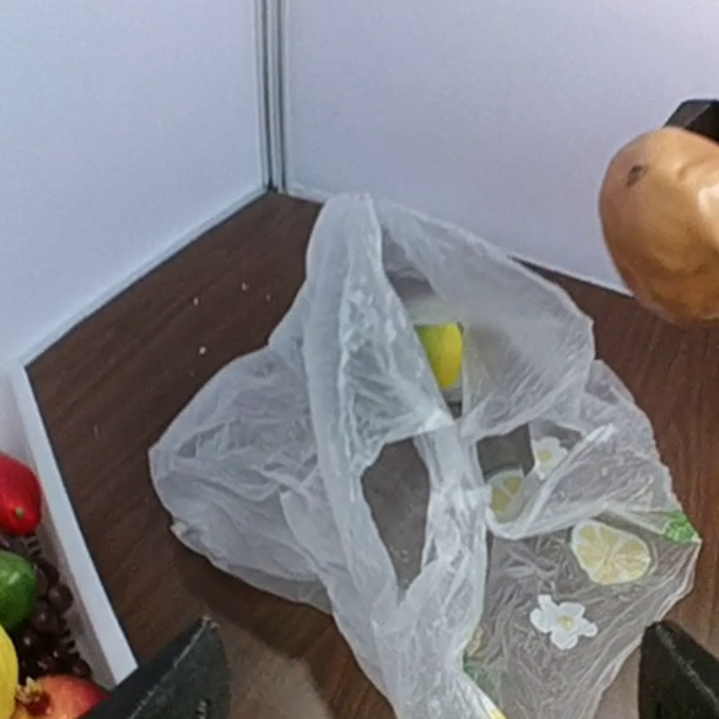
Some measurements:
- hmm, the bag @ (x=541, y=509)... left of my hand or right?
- right
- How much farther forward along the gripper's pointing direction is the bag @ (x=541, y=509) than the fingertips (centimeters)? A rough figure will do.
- 21 centimeters
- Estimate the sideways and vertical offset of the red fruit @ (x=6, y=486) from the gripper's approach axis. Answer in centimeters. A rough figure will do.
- left 29 centimeters; down 13 centimeters
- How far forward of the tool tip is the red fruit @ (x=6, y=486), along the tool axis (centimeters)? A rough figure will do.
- 19 centimeters
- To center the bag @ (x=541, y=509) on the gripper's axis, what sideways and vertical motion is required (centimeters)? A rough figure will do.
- right 6 centimeters; down 14 centimeters
